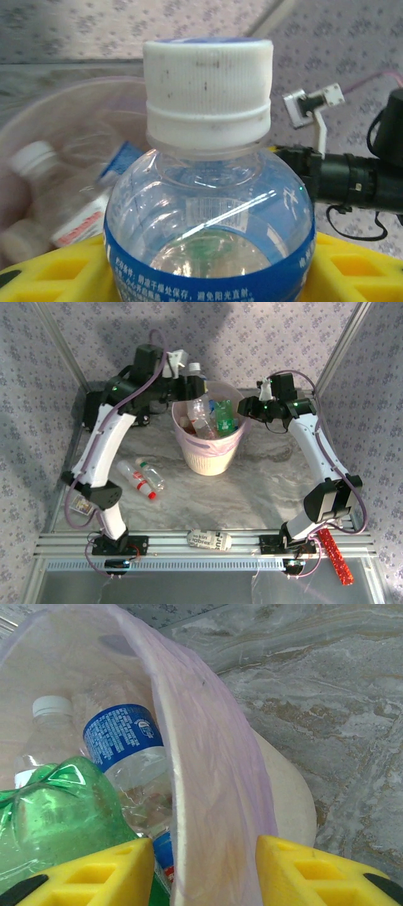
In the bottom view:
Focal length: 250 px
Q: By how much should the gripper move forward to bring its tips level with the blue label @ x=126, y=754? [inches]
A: 3.1 in.
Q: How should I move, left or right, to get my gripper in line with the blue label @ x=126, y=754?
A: Going by the photo, left.
